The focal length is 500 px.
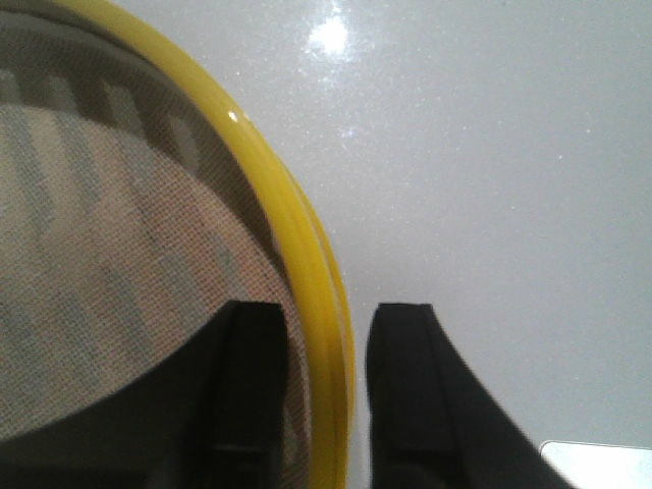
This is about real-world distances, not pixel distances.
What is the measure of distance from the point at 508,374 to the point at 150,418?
0.417 feet

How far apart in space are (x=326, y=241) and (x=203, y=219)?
0.148 ft

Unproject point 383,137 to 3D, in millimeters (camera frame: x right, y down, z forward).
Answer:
(20, -30, 177)

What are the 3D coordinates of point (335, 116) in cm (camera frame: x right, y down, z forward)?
(0.3, -3.8, 17.9)

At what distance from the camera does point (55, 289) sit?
5.72 inches

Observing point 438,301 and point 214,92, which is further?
point 438,301

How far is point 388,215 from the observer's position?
173mm

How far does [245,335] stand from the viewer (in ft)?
0.324

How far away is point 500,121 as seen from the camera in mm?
175

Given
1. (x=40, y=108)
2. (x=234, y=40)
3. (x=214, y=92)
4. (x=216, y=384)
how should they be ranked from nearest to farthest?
(x=216, y=384), (x=214, y=92), (x=40, y=108), (x=234, y=40)

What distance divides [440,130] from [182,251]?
3.79 inches

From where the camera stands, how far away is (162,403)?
7.4 centimetres

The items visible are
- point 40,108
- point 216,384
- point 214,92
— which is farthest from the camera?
point 40,108

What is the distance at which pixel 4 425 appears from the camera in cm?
14.4

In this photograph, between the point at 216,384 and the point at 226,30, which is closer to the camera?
the point at 216,384

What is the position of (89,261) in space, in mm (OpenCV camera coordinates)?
(-69, 11, 145)

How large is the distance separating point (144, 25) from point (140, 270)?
67 mm

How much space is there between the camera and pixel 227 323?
10.2cm

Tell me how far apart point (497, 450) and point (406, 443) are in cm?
1.3

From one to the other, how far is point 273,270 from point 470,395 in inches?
2.69

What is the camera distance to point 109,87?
0.472 ft

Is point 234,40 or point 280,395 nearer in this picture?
point 280,395

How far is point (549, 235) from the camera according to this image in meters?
0.169
